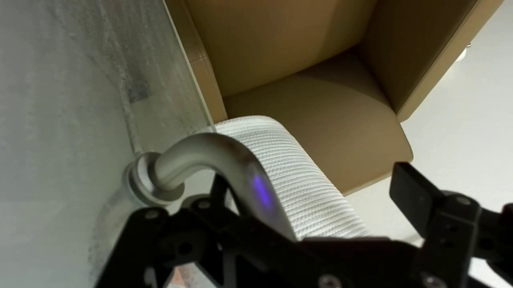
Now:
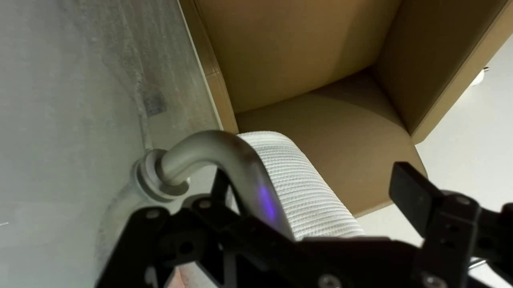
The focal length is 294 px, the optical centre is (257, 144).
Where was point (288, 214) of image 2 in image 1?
[282, 199]
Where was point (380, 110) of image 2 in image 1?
[367, 90]
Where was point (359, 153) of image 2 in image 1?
[347, 133]
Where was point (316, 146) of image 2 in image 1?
[305, 128]
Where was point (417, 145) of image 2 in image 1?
[402, 123]
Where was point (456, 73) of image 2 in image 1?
[441, 51]
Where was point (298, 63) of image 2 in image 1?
[285, 44]
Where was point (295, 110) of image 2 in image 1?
[283, 92]
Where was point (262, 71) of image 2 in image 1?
[249, 54]
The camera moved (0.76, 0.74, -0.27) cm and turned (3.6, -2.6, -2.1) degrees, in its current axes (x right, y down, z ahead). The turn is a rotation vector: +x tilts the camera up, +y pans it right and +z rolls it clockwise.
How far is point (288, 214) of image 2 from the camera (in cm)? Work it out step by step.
Same point in image 1: (282, 199)
Lens distortion: small
With the camera's turn undone = (282, 199) rotated by (-3.6, 2.6, 2.1) degrees = (294, 220)
Parallax in x = 294 - 288 = 6 px, too small to triangulate
Estimated depth ≈ 50.1 cm
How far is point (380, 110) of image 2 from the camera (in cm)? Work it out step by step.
Same point in image 1: (367, 90)
Lens distortion: small
With the camera's turn undone = (367, 90) rotated by (-3.6, 2.6, 2.1) degrees = (383, 112)
Parallax in x = 383 - 380 = 3 px, too small to triangulate
Estimated depth ≈ 100.5 cm
